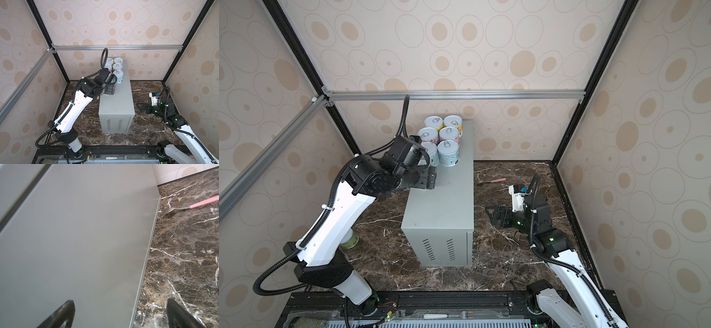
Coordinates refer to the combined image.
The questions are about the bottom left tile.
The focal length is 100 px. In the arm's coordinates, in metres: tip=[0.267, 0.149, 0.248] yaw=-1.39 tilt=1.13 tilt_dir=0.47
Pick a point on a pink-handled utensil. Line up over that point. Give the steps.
Pink-handled utensil: pixel (206, 201)
Where the gripper would land: (167, 313)
Offset right in the picture ≈ 0.196 m
Offset up in the picture ≈ 0.280 m
Picture right, in the arm's axes = (cos(yaw), sin(yaw)) = (cos(-1.39), sin(-1.39)) = (0.180, -0.984)
Picture up, in the arm's axes = (-sin(yaw), cos(yaw)) = (0.984, 0.180)
Move = offset right × picture right + offset up × picture up = 0.196 × (0.180, -0.984) + 0.280 × (0.984, 0.180) = (0.311, -0.142) m
Goal = tip + move = (0.267, 0.149) + (0.311, -0.142) = (0.578, 0.007) m
Distance to move = √(0.311² + (-0.142)²) = 0.342 m
Lined up already (within 0.02 m)? 0.342 ≥ 0.02, so no
